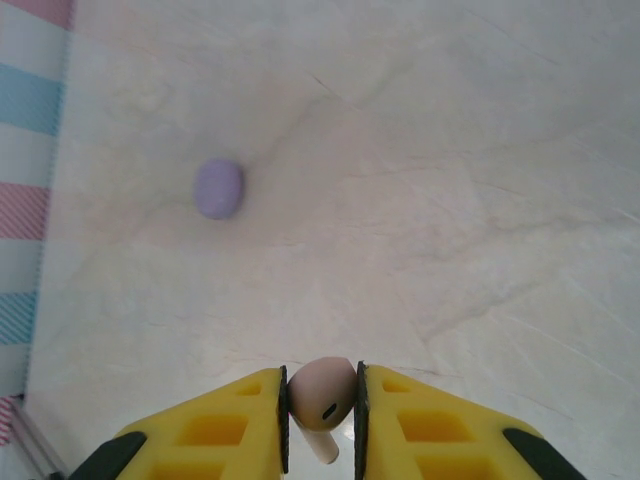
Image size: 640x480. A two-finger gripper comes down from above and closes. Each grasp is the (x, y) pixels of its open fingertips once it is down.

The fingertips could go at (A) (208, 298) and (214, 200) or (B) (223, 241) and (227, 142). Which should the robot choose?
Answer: B

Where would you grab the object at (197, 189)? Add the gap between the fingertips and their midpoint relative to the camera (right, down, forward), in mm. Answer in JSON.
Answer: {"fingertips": [[217, 233], [233, 148]], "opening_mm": 70, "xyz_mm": [-73, -41, 320]}

